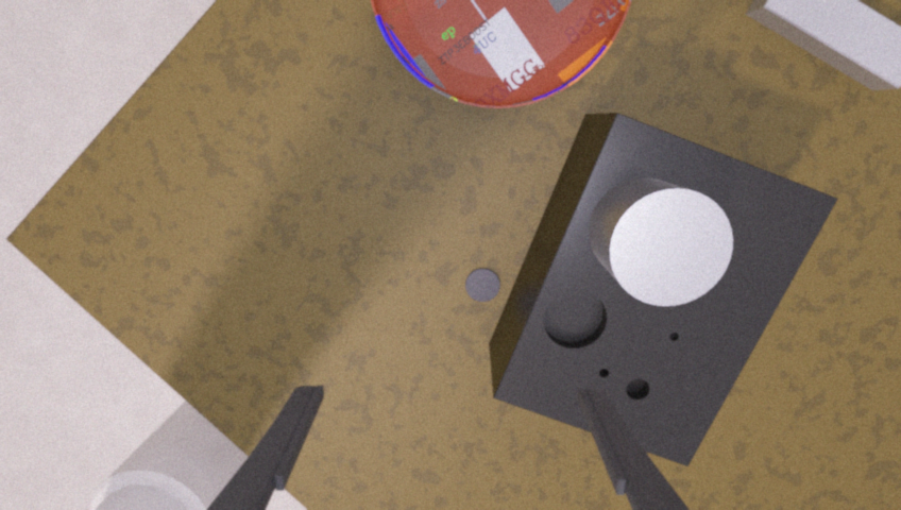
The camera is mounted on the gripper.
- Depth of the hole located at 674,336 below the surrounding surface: 0.004 m
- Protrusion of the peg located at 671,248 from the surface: 0.042 m
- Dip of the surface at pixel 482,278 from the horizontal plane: 0°
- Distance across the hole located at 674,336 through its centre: 0.005 m
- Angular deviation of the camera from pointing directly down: 14°
